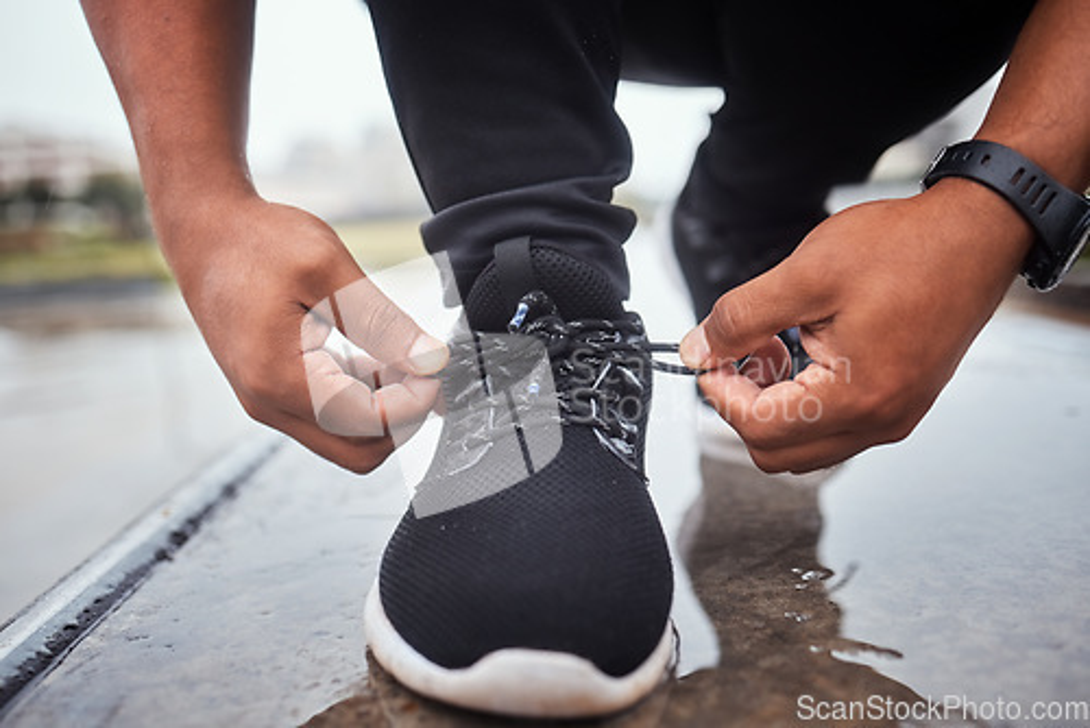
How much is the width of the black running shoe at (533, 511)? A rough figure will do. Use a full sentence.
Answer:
In reality, the black running shoe at (533, 511) is 4 inches wide.
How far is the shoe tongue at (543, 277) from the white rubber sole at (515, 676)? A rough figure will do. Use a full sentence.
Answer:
The 3D distance between the shoe tongue at (543, 277) and the white rubber sole at (515, 676) comes to 7 inches.
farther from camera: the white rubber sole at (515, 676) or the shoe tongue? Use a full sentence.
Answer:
Checking the white rubber sole at (515, 676) against the shoe tongue, the farther from the camera turns out to be the shoe tongue.
